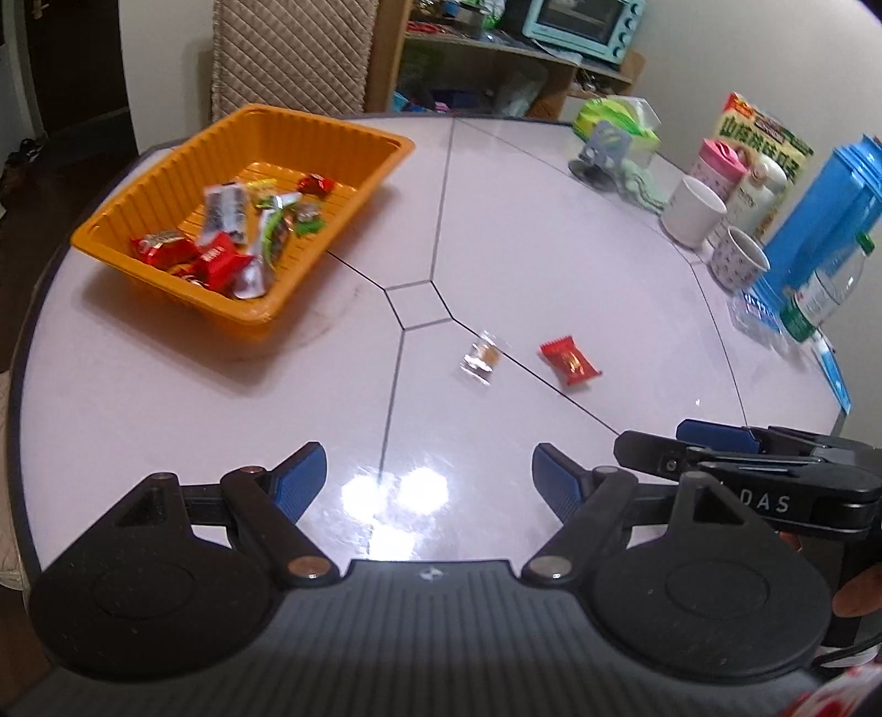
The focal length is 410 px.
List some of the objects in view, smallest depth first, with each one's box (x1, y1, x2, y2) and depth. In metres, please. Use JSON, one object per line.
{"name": "red candy packet", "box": [131, 230, 200, 271], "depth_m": 0.284}
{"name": "red candy packet", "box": [190, 232, 253, 293], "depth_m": 0.284}
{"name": "clear candy wrapper", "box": [460, 331, 501, 385], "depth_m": 0.321}
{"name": "red candy packet", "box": [540, 336, 602, 386], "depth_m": 0.330}
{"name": "clear candy wrapper", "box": [199, 182, 248, 246], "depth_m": 0.336}
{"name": "clear candy wrapper", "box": [297, 199, 321, 223], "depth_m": 0.362}
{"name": "red candy packet", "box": [297, 174, 336, 197], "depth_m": 0.391}
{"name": "orange plastic basket", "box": [71, 105, 414, 328], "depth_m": 0.403}
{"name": "white mug", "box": [709, 226, 770, 291], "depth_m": 0.445}
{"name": "white bottle", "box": [708, 155, 787, 247], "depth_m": 0.451}
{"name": "white mug", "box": [660, 176, 727, 249], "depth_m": 0.473}
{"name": "pink lidded cup", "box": [689, 140, 748, 202], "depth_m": 0.492}
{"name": "beige quilted chair", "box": [212, 0, 378, 121], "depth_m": 0.856}

